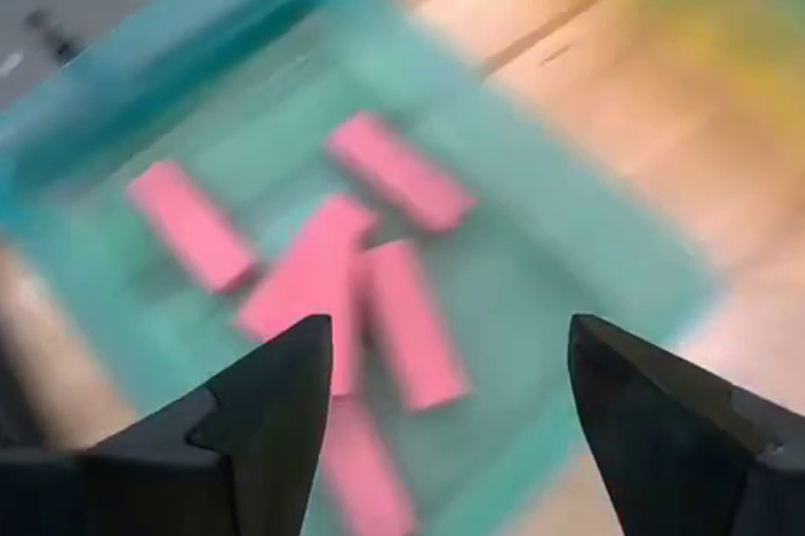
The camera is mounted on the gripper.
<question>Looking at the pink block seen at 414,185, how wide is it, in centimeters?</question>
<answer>3 centimeters</answer>
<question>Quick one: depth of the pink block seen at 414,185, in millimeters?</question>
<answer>275 millimeters</answer>
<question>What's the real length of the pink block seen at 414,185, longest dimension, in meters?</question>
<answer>0.08 meters</answer>
